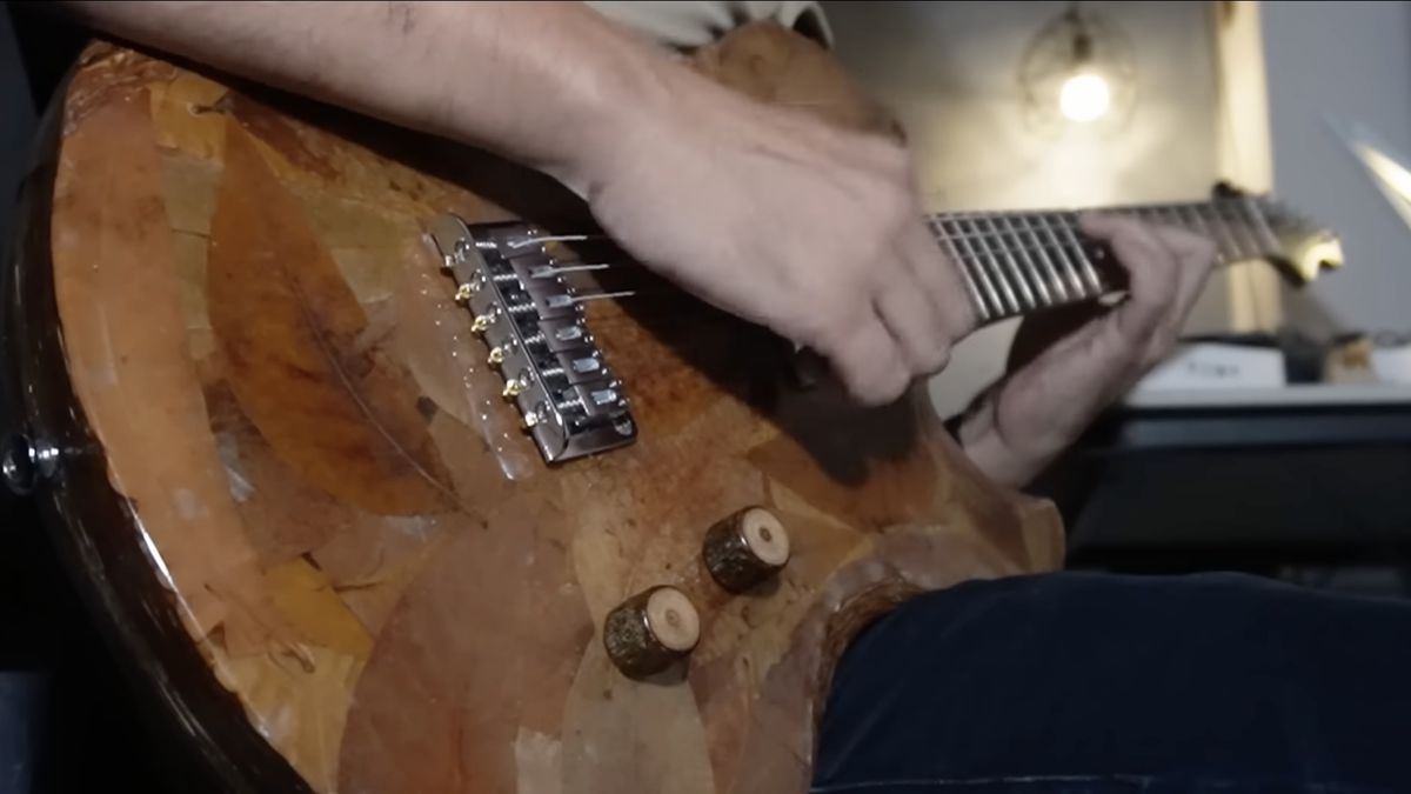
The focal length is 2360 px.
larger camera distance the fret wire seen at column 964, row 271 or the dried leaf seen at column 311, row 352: fret wire
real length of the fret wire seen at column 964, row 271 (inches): 1.8
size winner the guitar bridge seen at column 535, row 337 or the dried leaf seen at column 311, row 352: dried leaf
